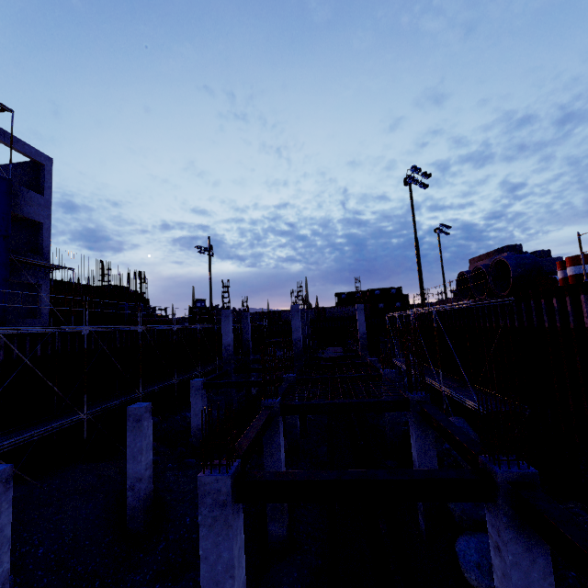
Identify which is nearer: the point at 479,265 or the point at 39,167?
the point at 479,265

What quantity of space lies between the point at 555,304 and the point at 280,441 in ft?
31.8

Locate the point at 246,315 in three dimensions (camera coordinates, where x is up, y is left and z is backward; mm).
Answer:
(-1900, 4164, -25875)

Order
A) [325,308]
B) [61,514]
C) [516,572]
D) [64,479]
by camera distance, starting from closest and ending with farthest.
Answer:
[516,572]
[61,514]
[64,479]
[325,308]

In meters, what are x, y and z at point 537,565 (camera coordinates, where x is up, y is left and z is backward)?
(-4.16, -3.74, -4.50)

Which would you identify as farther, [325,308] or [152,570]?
[325,308]

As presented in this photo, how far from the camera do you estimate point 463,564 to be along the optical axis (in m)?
7.11

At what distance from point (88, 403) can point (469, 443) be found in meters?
17.2

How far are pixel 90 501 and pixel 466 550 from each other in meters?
12.8

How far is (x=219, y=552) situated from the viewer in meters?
5.06

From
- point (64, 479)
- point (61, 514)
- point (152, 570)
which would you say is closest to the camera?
point (152, 570)

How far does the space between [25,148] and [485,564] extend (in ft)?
94.0

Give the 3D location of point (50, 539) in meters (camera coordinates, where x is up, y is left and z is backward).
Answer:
(-7.98, 7.92, -9.55)

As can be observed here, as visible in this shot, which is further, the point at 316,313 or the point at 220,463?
the point at 316,313

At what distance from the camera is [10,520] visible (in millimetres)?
6160

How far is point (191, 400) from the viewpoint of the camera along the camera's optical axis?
15531 millimetres

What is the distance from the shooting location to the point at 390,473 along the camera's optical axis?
515 cm

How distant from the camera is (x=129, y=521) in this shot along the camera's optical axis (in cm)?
1028

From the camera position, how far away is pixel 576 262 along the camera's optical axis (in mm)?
8992

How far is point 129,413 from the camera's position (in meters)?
10.7

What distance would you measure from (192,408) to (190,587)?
7.87m

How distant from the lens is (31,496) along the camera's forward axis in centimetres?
1077

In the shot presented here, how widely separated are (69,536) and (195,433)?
19.8 ft
